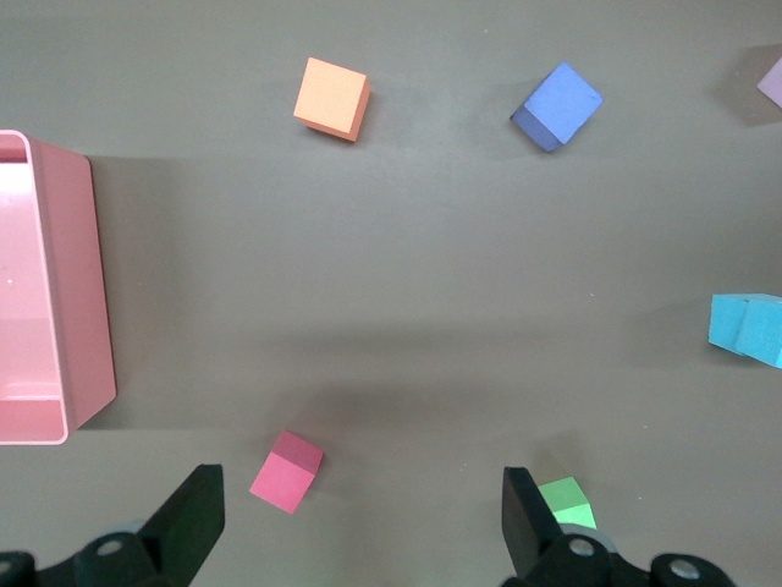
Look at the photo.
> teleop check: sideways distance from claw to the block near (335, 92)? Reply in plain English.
Something like 2.0 inches to the left.
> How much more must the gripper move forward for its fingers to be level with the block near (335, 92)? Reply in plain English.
About 13.2 inches, forward only.
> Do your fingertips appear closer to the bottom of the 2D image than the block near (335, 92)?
Yes.
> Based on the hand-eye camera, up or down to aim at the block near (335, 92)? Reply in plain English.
Move the hand up.
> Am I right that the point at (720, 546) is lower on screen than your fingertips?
Yes.
